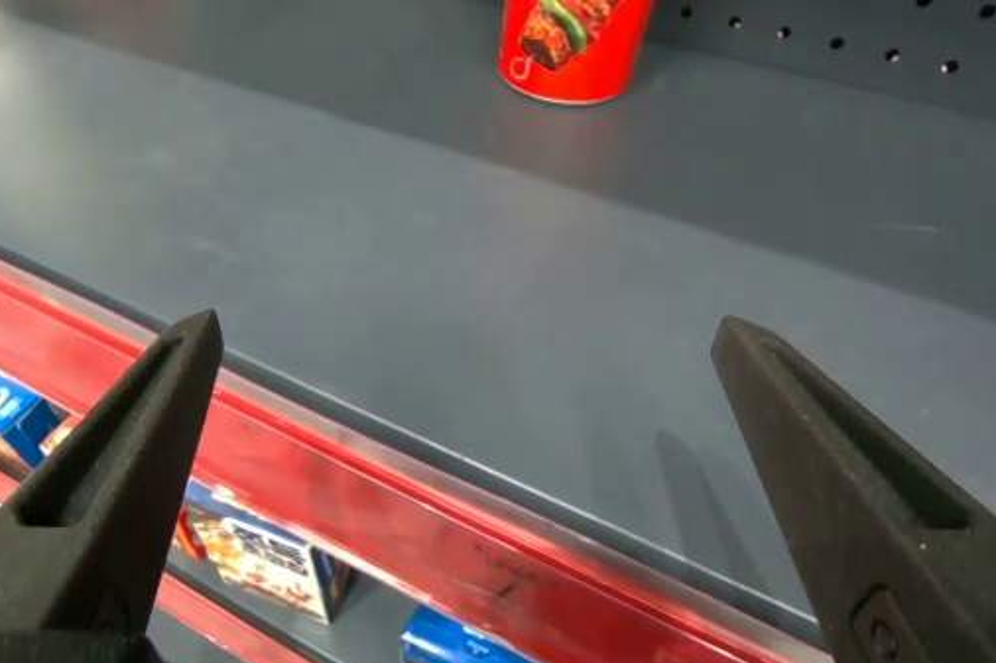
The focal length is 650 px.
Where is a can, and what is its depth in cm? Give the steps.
Location: (571, 40)
Edge pixels: (500, 52), (636, 52)
Apparent size = 636 − 500 = 136 px
Actual size ≈ 5.3 cm
Depth = focal length × actual size / apparent size = 650 × 5.3 / 136 = 25.3 cm
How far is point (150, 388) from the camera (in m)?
0.098
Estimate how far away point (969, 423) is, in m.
0.168
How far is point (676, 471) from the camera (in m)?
0.160
